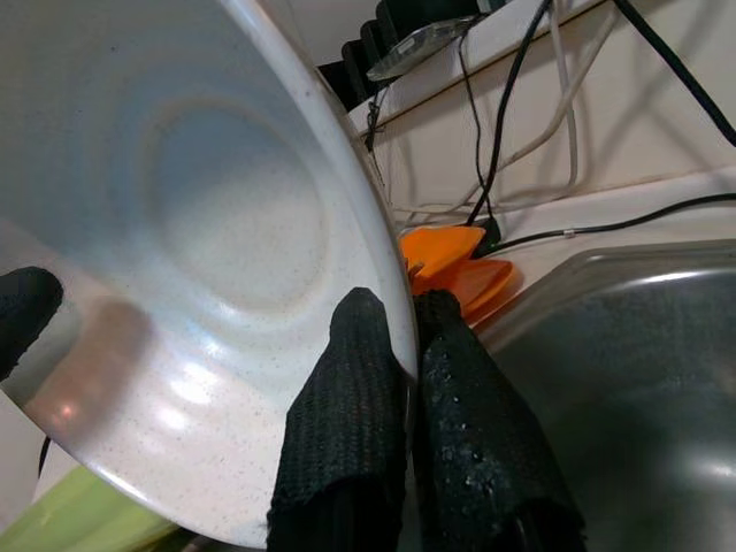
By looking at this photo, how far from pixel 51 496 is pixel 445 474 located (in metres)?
0.443

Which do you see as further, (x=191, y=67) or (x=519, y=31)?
(x=519, y=31)

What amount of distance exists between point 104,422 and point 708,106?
14.85 inches

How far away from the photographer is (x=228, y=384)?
16.1cm

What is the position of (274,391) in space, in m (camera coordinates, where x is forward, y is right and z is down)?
(0.152, -0.029, 0.039)

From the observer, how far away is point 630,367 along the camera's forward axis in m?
0.340

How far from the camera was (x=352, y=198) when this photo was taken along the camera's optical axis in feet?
0.202

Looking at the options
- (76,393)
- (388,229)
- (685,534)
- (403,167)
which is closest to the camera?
(388,229)

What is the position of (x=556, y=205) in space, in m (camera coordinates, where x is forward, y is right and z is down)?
(0.505, 0.211, -0.074)

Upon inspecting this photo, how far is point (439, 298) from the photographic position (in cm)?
8.4

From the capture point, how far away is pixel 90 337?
0.542 ft

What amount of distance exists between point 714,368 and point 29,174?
15.92 inches

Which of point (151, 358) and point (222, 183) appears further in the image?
point (151, 358)

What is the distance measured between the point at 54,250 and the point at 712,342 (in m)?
0.386

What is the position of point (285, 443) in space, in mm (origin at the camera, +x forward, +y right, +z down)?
(63, -11, 23)

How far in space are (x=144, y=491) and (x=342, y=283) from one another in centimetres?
10.1

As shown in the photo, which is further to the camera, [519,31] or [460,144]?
[460,144]

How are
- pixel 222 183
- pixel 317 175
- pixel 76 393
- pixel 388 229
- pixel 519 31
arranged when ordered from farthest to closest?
pixel 519 31
pixel 76 393
pixel 222 183
pixel 317 175
pixel 388 229

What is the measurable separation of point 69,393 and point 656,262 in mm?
374

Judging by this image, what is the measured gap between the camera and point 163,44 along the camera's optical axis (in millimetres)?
108

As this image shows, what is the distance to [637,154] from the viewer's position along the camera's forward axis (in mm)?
420

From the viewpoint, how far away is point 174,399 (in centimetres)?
16.4

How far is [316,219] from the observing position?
0.119m
